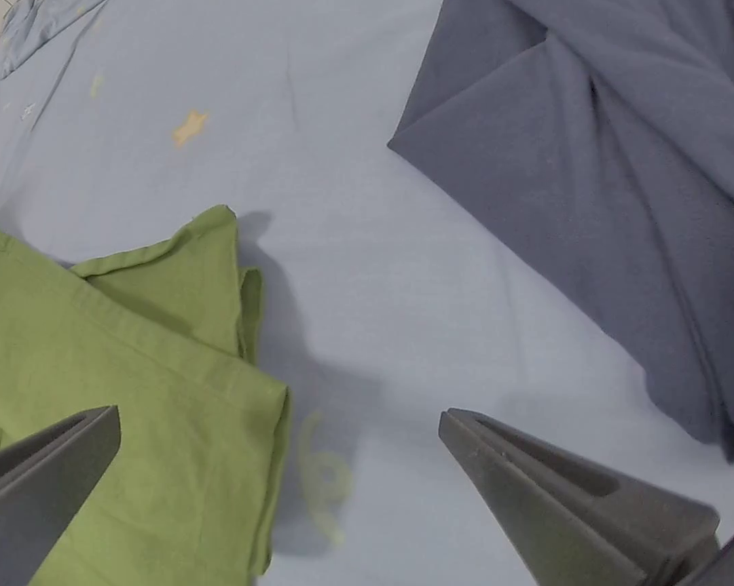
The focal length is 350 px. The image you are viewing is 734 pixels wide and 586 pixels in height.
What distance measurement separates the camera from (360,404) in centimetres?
13.7

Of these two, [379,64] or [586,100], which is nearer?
[586,100]

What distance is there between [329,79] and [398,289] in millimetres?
134

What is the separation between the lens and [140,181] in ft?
0.668

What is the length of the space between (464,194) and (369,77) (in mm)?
95

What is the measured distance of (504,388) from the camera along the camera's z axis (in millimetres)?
127

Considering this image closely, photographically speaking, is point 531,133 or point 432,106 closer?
point 531,133

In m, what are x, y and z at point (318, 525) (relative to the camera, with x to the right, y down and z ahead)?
(-0.014, 0.092, 0.128)

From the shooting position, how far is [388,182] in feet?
0.521

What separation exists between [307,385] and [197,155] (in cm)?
16.0

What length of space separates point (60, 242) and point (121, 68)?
0.695 feet

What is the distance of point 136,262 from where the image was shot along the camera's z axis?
16.7cm

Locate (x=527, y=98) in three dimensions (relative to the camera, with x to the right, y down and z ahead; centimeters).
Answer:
(7.6, -8.2, 14.1)

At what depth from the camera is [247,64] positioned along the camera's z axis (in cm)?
20.8

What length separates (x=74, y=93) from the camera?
0.287 meters

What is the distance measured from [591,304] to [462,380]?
0.052m

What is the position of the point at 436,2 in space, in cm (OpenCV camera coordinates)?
(5.5, -17.9, 18.2)

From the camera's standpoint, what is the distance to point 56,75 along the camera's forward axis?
332mm

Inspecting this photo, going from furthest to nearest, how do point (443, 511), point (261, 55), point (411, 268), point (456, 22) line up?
1. point (261, 55)
2. point (456, 22)
3. point (411, 268)
4. point (443, 511)

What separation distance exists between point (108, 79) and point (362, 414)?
0.410m

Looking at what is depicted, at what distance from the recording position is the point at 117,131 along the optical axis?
230mm

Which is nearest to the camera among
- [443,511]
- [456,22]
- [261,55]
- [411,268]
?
[443,511]

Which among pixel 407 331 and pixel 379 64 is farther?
pixel 379 64
